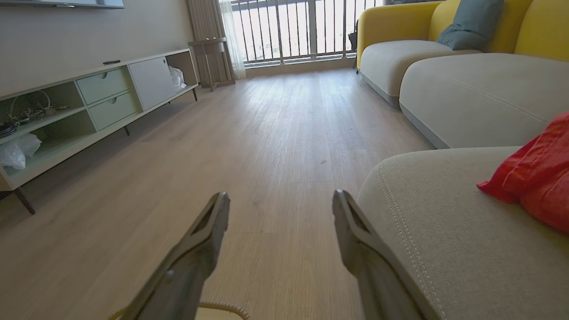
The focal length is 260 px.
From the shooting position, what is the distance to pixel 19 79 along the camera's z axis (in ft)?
4.192

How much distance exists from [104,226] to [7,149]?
57.1 centimetres

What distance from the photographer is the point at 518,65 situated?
926mm

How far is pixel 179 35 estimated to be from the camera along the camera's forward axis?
9.456 feet

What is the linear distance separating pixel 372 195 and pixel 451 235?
166 mm

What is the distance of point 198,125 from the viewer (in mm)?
1907

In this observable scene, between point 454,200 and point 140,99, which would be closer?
point 454,200

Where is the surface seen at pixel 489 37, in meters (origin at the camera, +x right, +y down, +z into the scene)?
(1.130, -0.675, 1.408)

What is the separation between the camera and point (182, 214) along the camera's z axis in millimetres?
961

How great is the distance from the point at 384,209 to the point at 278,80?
2832mm

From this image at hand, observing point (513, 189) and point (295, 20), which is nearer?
point (513, 189)

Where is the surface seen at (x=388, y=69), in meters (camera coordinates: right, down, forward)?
(0.674, -0.590, 1.683)

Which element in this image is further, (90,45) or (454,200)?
(90,45)

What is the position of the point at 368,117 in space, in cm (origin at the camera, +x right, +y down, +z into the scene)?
(53.3, -26.7, 164.3)

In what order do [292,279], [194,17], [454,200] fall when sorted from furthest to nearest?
[194,17] > [292,279] > [454,200]

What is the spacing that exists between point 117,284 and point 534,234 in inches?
35.27

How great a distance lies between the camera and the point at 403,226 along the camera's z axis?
0.351 metres

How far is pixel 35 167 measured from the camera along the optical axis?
42.19 inches

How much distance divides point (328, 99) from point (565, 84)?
149.5 centimetres

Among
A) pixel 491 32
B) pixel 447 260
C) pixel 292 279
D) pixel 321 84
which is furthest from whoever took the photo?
pixel 321 84

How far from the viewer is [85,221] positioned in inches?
39.01

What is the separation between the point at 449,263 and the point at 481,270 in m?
0.029

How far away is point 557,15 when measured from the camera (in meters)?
1.070
